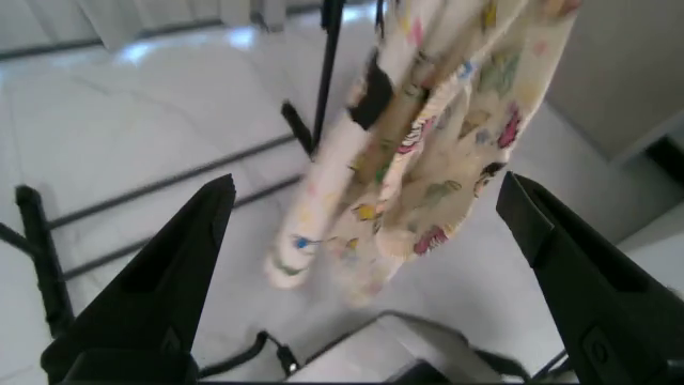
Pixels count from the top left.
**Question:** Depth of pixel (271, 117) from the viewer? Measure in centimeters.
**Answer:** About 113.4 centimeters.

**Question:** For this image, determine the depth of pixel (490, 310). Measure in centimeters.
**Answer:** It's about 93.6 centimeters away.

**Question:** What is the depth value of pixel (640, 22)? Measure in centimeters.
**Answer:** Depth: 111.1 centimeters.

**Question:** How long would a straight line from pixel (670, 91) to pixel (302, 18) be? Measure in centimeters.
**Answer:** approx 132.0 centimeters

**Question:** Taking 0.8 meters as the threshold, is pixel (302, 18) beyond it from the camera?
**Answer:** yep

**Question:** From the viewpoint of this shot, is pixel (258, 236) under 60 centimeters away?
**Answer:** nope

